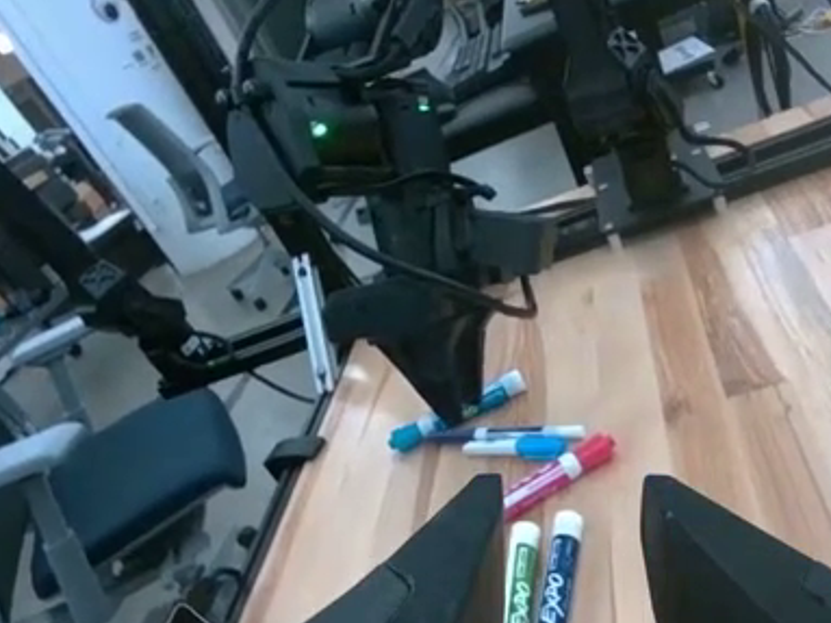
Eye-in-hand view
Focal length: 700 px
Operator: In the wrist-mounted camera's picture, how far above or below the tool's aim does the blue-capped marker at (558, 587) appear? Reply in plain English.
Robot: Should be 18.8 cm down.
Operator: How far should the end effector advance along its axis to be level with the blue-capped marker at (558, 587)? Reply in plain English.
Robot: 22.6 cm.
